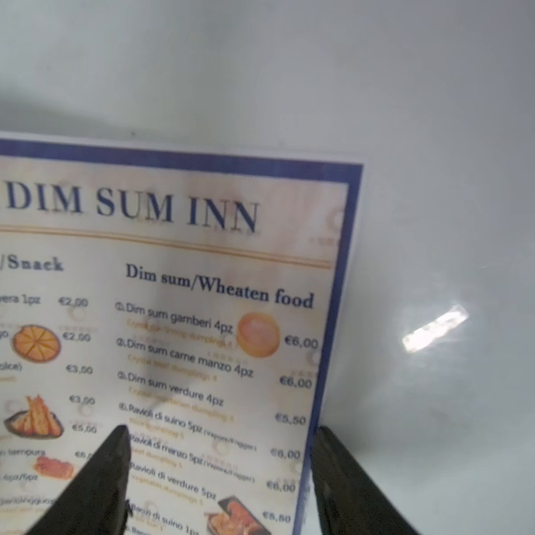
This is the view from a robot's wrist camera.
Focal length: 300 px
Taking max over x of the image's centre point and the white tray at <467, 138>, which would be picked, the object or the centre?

the object

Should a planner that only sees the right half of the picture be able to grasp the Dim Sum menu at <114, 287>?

no

